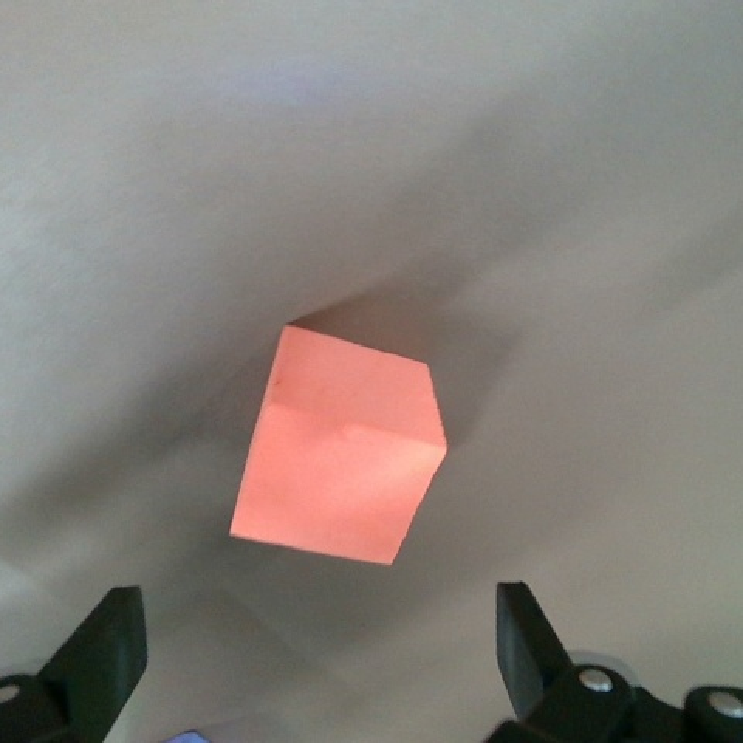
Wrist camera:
The real-world width of the orange block at (339, 462) is close to 6 cm.
The depth of the orange block at (339, 462) is 18 cm.
